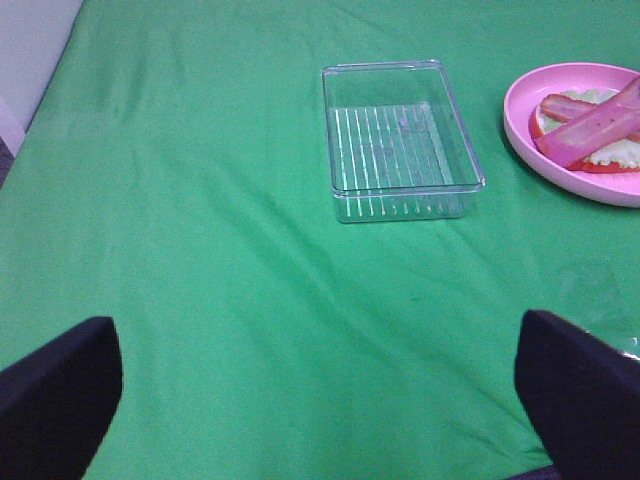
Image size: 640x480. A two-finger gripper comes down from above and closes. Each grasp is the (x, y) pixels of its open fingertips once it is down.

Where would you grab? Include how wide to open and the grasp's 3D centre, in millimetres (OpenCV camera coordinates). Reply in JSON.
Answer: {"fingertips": [[430, 133], [470, 130]], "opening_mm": 42, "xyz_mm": [138, -90, 517]}

